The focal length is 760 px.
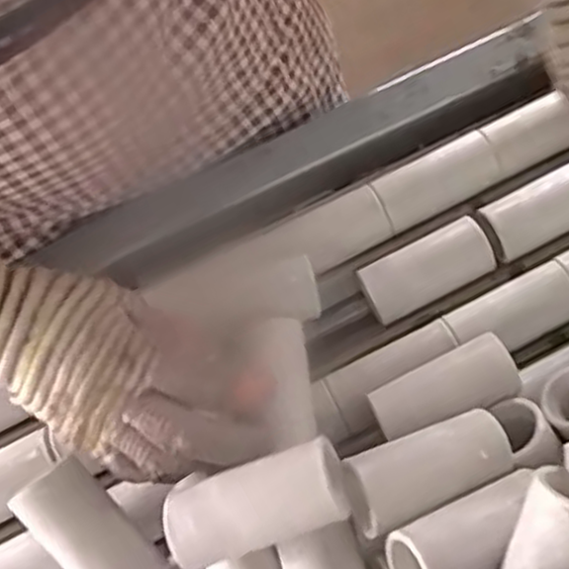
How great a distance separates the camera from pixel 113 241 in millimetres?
527

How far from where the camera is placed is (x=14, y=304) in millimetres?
397

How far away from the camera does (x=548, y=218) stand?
48.0 cm

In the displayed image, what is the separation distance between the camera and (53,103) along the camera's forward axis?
35.1 centimetres

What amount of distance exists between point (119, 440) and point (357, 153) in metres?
0.25

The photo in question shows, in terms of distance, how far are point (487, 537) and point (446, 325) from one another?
0.14 metres

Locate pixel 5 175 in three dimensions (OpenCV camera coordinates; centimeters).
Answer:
(-13.0, -5.2, 37.4)

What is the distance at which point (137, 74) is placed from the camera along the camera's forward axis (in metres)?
0.38

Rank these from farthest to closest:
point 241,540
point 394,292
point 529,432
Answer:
point 394,292, point 529,432, point 241,540

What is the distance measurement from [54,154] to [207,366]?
12.9 centimetres

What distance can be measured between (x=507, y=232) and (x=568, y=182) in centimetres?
5.4

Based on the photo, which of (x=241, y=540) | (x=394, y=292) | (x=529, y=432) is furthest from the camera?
(x=394, y=292)

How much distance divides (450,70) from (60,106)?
0.859ft

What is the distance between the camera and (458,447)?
0.39m

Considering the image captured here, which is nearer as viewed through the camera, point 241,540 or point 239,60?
point 241,540

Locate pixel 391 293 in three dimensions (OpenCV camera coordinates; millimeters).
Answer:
(68, 5, 475)

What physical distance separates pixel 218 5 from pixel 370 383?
0.754 ft

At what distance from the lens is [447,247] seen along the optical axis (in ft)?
1.57

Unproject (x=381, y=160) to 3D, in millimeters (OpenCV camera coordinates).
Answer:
(69, -87, 526)

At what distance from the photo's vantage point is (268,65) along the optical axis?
1.545ft

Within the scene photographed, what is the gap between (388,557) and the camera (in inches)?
14.69

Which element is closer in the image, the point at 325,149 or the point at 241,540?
the point at 241,540

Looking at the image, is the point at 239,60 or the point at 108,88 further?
the point at 239,60
